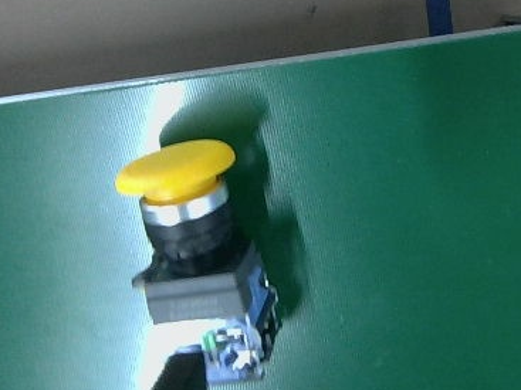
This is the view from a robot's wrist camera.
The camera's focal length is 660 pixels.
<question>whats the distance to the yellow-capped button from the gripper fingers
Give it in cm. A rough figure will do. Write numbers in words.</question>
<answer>ten centimetres</answer>
